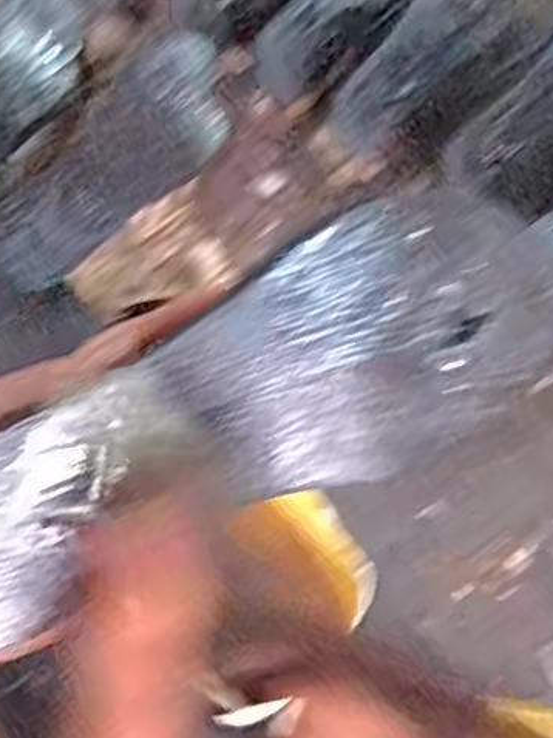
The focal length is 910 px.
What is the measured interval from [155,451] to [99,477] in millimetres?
19

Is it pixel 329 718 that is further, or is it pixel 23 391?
pixel 23 391

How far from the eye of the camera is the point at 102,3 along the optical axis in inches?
31.39

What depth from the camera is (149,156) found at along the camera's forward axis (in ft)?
2.452

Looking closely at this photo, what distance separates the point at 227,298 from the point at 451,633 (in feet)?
1.252

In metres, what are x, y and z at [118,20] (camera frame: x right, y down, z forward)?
(-0.137, -0.298, 0.794)

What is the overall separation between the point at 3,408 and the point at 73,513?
0.039 m

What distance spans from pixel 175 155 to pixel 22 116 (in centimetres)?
12.8

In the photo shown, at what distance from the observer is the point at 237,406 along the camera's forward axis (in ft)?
0.957

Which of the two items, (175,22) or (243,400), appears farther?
(175,22)

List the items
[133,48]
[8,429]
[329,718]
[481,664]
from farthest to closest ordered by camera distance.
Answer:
[133,48]
[481,664]
[8,429]
[329,718]

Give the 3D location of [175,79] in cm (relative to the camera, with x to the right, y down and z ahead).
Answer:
(-8.5, -24.0, 76.9)

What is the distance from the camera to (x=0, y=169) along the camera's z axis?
0.730 m

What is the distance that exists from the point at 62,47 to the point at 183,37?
102 millimetres

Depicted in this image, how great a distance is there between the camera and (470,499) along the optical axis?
63.4 cm

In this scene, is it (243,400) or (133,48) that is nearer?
(243,400)

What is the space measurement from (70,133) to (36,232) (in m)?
0.086

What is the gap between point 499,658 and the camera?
587mm

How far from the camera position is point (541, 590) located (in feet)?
2.020

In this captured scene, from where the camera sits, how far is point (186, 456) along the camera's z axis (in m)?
0.284

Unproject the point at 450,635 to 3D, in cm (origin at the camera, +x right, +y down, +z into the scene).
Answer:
(11.2, 17.3, 58.9)

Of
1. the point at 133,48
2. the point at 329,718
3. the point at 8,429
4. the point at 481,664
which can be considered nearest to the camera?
the point at 329,718

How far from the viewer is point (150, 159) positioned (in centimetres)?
74.7
